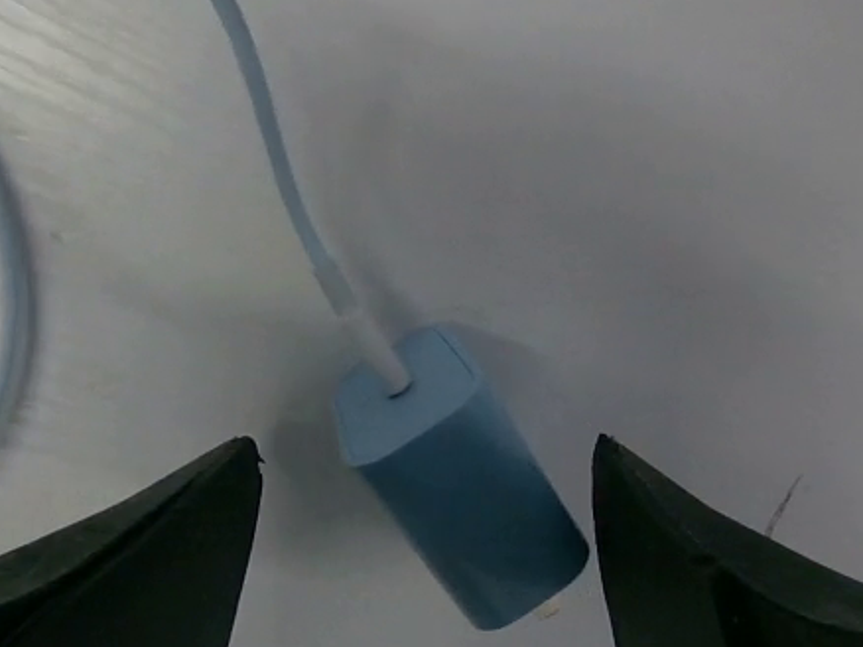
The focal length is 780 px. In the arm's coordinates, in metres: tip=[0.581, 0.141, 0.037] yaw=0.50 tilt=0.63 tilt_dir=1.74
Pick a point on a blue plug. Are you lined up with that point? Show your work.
Blue plug: pixel (462, 476)
Spot straight below the gripper: (421, 455)
Gap right in the image ≈ 0.002 m
Gap up in the image ≈ 0.007 m (measured in the arm's xy plane; from this camera angle, the point appears below the landing spot)
Image right, in the arm's axes = (cos(yaw), sin(yaw)) = (cos(0.50), sin(0.50)) = (0.878, 0.479)
Image up, in the arm's axes = (-sin(yaw), cos(yaw)) = (-0.479, 0.878)
Move = gap right × image right + gap up × image up = 0.002 × (0.878, 0.479) + 0.007 × (-0.479, 0.878) = (-0.002, 0.007) m
Goal = tip + move = (0.581, 0.141) + (-0.002, 0.007) = (0.579, 0.148) m
Distance to move = √((-0.002)² + 0.007²) = 0.007 m
Lined up (within 0.02 m)? 0.007 < 0.02, so yes
